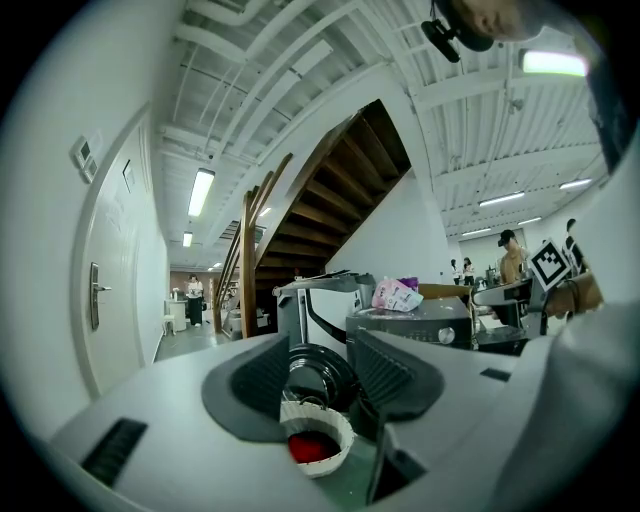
Need depth of the wooden staircase at x=345, y=191 from the camera. [meters] 1.68
Can you tell me which is farther away, the spot at pixel x=353, y=247 or the spot at pixel x=373, y=307? spot at pixel x=353, y=247
Along the viewing direction, how far away is the spot at pixel x=271, y=271 in meters? 2.13
camera to the spot at pixel x=416, y=149 distance pls
[meters] 1.29
How much distance separates the camera from the spot at pixel x=424, y=220 in meters? 1.69
If you measured from the camera, would the spot at pixel x=294, y=395 or the spot at pixel x=385, y=214 be closer? spot at pixel x=294, y=395
Straight-line distance, the spot at pixel x=271, y=271 to the wooden staircase at x=345, y=191 in meters? 1.48
